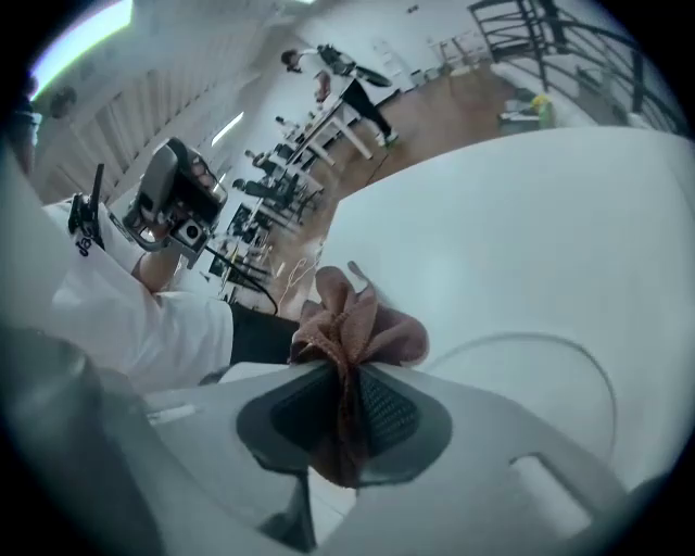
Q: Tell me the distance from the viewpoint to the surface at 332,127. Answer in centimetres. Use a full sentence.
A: In this image, the depth of the surface at 332,127 is roughly 344.5 cm.
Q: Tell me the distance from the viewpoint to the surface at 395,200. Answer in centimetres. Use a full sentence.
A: In this image, the depth of the surface at 395,200 is roughly 17.2 cm.
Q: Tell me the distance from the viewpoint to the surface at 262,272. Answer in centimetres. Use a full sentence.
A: In this image, the depth of the surface at 262,272 is roughly 331.7 cm.
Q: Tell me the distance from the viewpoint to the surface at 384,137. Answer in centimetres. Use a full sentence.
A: In this image, the depth of the surface at 384,137 is roughly 186.2 cm.
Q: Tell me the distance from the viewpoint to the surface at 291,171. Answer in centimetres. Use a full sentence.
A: In this image, the depth of the surface at 291,171 is roughly 238.2 cm.
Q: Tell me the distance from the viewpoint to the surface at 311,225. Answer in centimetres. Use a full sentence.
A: In this image, the depth of the surface at 311,225 is roughly 240.5 cm.
